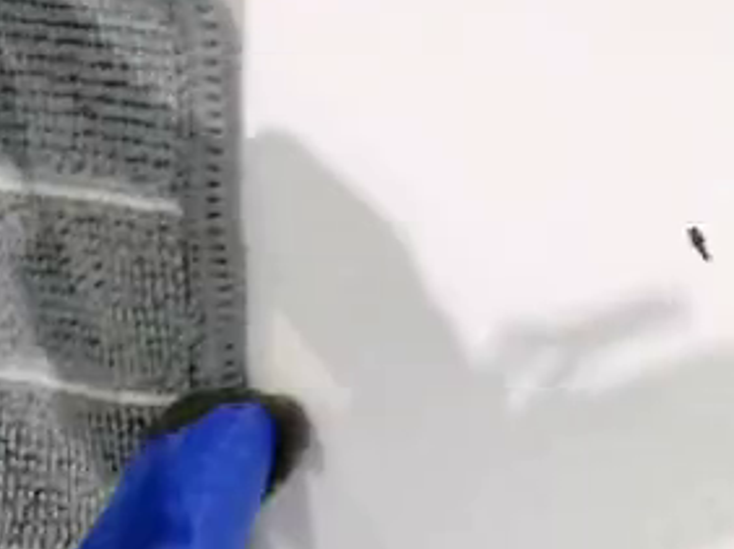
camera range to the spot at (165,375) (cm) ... 13.2
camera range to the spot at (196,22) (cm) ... 11.6
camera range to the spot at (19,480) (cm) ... 14.4
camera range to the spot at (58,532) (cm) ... 14.4
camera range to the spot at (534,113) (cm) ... 10.8
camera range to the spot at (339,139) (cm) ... 11.6
